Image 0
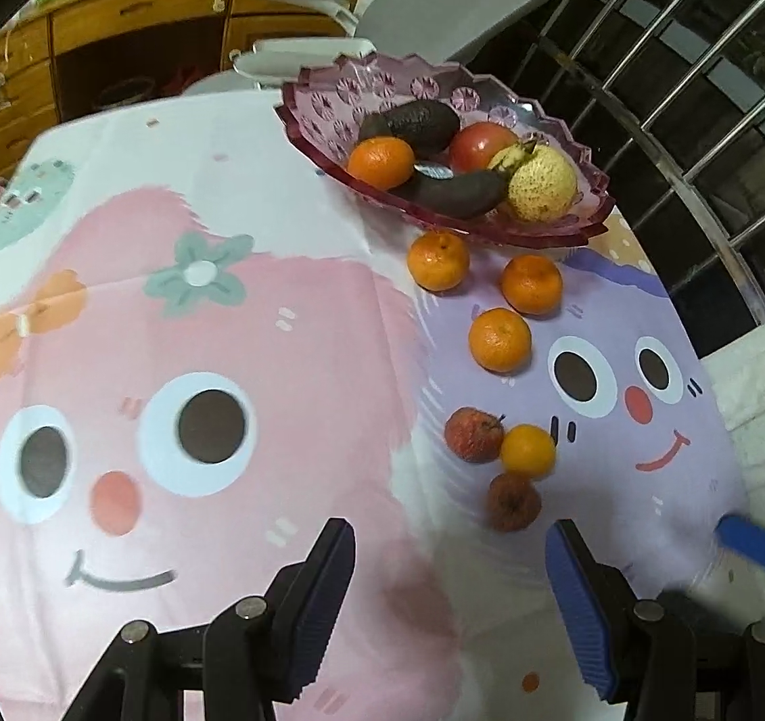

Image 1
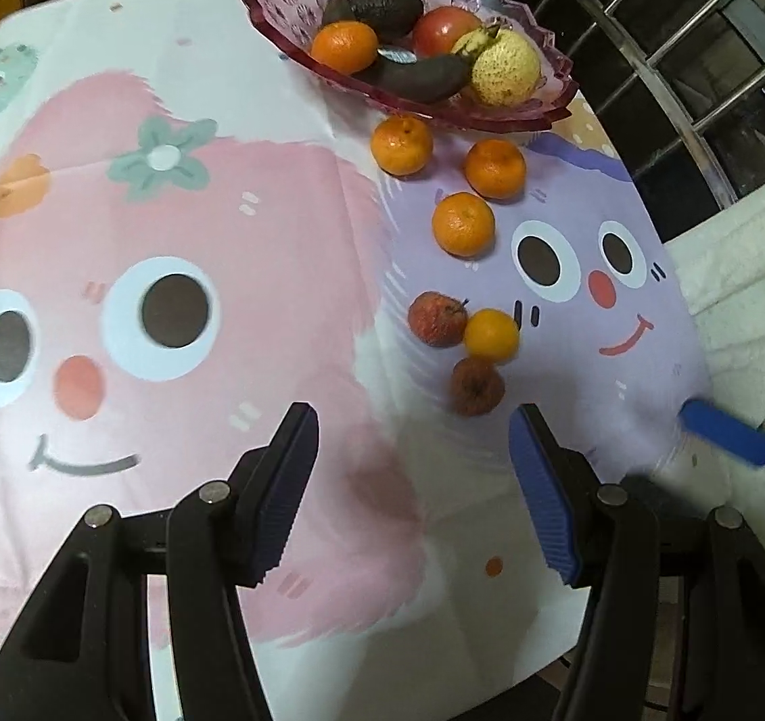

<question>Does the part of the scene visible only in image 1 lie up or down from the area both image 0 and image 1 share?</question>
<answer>down</answer>
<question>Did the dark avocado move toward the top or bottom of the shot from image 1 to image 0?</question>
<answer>bottom</answer>
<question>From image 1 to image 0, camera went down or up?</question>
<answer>up</answer>
